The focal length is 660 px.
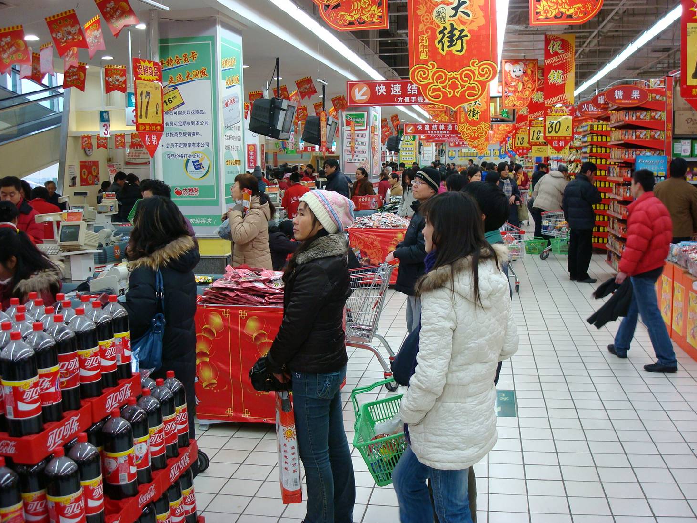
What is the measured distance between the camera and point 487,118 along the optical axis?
14.8m

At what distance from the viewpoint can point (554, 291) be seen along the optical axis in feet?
31.1

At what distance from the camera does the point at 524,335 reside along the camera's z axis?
717cm

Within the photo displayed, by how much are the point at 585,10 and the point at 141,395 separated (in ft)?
21.4

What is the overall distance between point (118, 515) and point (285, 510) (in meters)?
1.50

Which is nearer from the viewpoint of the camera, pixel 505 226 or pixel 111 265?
pixel 111 265

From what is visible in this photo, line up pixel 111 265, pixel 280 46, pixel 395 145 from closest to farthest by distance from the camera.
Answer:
pixel 111 265
pixel 280 46
pixel 395 145

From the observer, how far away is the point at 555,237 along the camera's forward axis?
13.0 m

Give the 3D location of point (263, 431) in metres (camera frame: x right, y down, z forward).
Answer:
(-0.60, 1.19, 4.65)

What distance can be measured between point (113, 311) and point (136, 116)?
15.0ft

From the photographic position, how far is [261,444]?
4.41 m

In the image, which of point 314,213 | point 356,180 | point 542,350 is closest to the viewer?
point 314,213

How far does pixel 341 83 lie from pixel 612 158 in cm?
780

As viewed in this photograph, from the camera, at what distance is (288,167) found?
21377 millimetres

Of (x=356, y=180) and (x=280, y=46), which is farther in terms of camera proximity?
(x=356, y=180)

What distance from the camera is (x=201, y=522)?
2.93 metres

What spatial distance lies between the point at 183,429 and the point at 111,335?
657mm

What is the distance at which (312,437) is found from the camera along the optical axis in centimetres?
292

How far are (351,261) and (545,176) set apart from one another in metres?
8.02

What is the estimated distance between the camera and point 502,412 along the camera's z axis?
195 inches

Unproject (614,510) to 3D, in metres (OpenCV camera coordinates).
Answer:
(1.41, 1.32, 3.51)

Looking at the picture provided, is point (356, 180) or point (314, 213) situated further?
point (356, 180)

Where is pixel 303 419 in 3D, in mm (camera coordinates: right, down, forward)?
(-198, 696, 2913)
